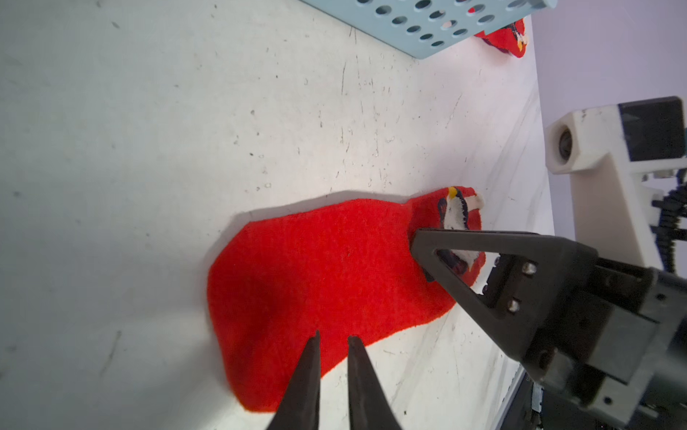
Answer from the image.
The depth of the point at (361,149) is 0.152 metres.
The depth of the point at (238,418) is 0.102 metres.
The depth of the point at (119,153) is 0.080 metres.
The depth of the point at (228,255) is 0.101 metres.
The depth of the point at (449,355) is 0.213 metres.
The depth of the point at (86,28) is 0.075 metres.
